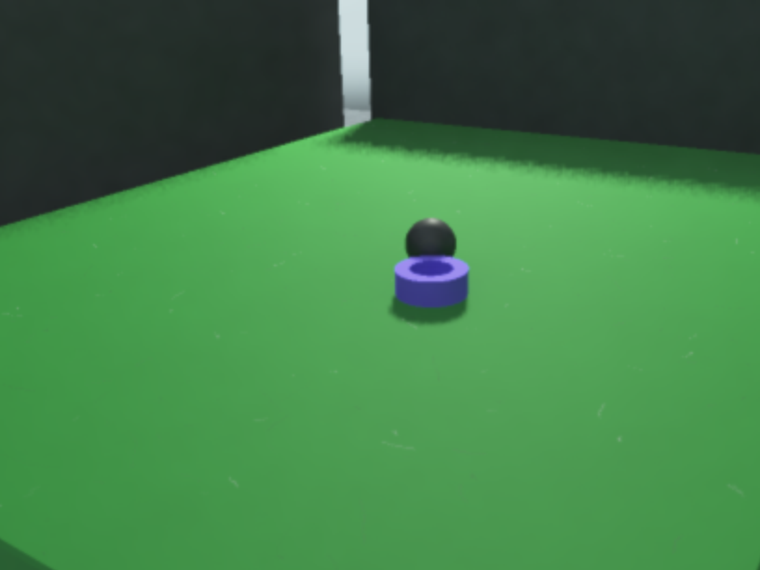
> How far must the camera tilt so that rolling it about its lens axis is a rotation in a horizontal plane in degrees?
68 degrees
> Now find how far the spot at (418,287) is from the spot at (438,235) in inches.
2.5 inches
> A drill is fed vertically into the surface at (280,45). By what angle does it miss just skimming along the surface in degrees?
0 degrees
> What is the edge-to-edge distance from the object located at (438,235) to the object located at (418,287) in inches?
0.2 inches
